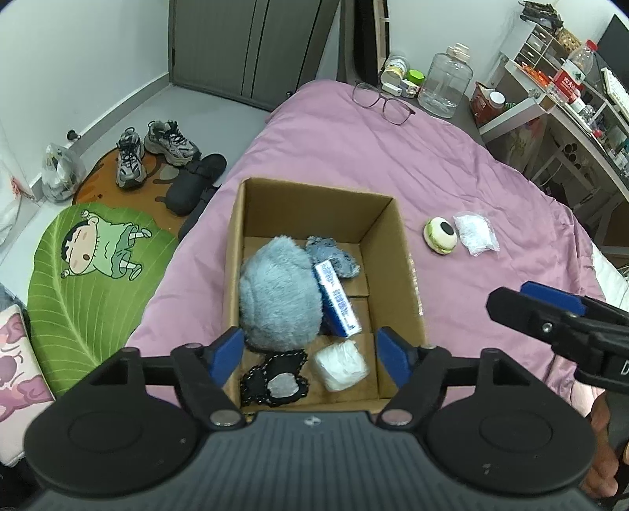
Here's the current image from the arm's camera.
Is the distance from the camera to the spot at 326,16 greater than the distance to the spot at 377,17? Reply YES or NO.
YES

i need the depth for the spot at 394,147
Around 491 mm

camera to the spot at 87,153 distance pls
Around 904 mm

At what distance from the camera does the spot at 105,58 appear?
Around 741 mm

If you stretched a string from the spot at 377,17 straight to the spot at 165,492, how long would it be?
Around 1084 mm

